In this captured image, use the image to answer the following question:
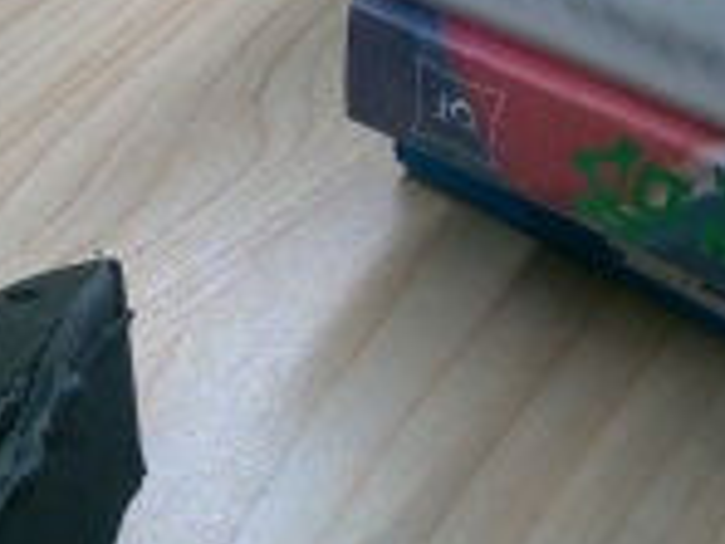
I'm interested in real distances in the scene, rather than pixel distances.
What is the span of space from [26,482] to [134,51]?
0.117 metres

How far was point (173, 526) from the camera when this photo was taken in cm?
13.0

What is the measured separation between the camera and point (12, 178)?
0.166m

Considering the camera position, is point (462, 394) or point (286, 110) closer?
point (462, 394)

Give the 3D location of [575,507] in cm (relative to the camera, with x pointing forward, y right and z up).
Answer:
(12.9, 2.6, -2.9)

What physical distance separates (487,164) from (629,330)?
4.2cm

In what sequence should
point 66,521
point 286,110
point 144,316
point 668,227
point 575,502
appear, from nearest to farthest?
point 66,521 < point 668,227 < point 575,502 < point 144,316 < point 286,110

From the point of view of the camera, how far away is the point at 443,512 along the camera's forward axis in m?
0.129

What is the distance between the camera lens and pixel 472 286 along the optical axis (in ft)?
0.491

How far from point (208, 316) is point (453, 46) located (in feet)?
0.192

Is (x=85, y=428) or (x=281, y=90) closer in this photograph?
(x=85, y=428)

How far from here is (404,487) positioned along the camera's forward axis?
13.2 centimetres

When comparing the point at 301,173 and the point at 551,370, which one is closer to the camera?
the point at 551,370

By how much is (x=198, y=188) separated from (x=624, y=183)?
7.6 centimetres

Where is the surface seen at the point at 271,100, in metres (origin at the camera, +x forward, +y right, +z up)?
(0.174, -0.014, 0.027)

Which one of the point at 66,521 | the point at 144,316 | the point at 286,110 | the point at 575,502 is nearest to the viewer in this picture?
the point at 66,521

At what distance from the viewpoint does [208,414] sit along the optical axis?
140mm

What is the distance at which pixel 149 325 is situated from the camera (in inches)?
5.85

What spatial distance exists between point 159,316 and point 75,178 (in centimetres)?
3.0

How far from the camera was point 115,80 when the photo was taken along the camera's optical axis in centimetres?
17.8

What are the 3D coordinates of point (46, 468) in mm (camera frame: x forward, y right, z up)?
(82, -24, -15)

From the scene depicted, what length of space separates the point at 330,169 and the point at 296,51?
0.088ft

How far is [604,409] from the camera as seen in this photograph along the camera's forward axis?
0.137m
